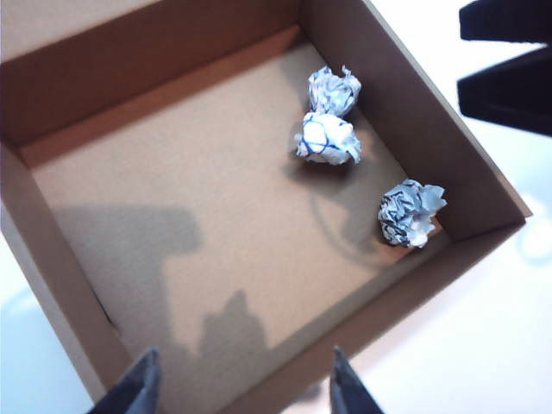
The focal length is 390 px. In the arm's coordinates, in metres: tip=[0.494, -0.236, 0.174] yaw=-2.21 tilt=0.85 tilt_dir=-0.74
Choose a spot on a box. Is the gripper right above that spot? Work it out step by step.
Box: at (166, 226)
Spot straight below the gripper: (238, 354)
Offset right in the picture ≈ -0.046 m
Offset up in the picture ≈ 0.069 m
Picture right, in the arm's axes = (cos(yaw), sin(yaw)) = (cos(-2.21), sin(-2.21)) = (-0.597, -0.803)
Picture up, in the arm's axes = (-sin(yaw), cos(yaw)) = (0.803, -0.597)
Move = offset right × picture right + offset up × picture up = -0.046 × (-0.597, -0.803) + 0.069 × (0.803, -0.597) = (0.083, -0.004) m
New position = tip + move = (0.494, -0.236) + (0.083, -0.004) = (0.577, -0.240) m
Distance to move = √(0.083² + (-0.004)²) = 0.083 m
Lined up (within 0.02 m)? 0.083 ≥ 0.02, so no
